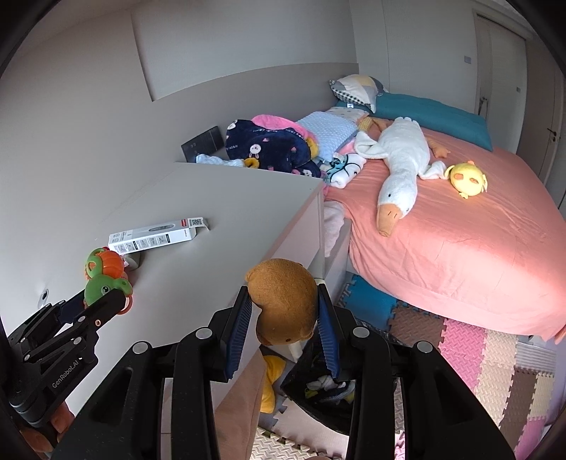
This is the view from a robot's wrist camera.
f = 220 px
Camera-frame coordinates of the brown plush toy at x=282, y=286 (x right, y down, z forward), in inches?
(0.0, 0.9, 4.0)

